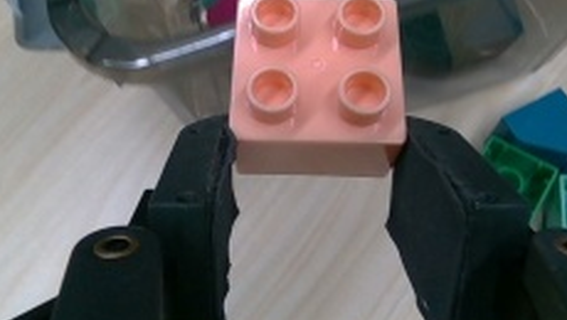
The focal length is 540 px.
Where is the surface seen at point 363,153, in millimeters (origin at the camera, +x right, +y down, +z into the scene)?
(15, -1, 101)

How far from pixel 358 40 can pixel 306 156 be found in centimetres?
2.4

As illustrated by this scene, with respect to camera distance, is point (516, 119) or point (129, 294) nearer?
point (129, 294)

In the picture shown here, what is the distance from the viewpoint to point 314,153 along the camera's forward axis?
0.10m

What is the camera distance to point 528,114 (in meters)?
0.24

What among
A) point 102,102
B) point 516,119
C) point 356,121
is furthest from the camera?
point 102,102

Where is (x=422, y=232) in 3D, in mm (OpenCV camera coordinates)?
(23, 12, 90)

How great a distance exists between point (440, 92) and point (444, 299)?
0.20 m

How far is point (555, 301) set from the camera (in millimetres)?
65

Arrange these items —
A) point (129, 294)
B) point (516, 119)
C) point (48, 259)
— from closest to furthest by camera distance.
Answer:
1. point (129, 294)
2. point (516, 119)
3. point (48, 259)

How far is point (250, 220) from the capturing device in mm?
266

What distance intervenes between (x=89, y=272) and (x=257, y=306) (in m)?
0.19

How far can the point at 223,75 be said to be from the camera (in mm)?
187

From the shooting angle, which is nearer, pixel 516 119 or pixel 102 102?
pixel 516 119

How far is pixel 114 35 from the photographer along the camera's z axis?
0.512ft

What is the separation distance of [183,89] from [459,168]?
0.13 metres

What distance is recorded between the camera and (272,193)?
270 mm

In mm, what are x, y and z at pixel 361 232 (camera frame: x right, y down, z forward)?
(37, 35, 259)

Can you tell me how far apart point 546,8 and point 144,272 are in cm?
19.7

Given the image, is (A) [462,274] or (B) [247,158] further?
(B) [247,158]

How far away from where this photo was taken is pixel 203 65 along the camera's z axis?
0.510 ft

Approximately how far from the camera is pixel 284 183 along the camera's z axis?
0.27 m

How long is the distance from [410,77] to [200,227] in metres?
0.18
